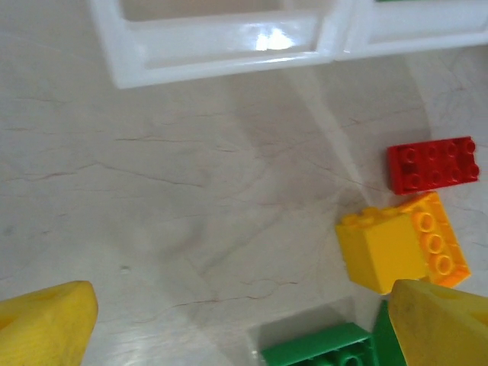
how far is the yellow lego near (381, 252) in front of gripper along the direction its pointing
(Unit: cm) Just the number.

6.5

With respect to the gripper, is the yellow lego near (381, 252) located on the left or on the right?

right

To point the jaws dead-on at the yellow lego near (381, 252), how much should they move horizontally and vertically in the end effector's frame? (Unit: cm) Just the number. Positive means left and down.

[-7.9, 3.5]

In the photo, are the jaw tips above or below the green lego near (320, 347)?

Above

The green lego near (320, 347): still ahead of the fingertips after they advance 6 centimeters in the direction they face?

No

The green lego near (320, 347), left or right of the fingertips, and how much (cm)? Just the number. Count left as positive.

-4.5

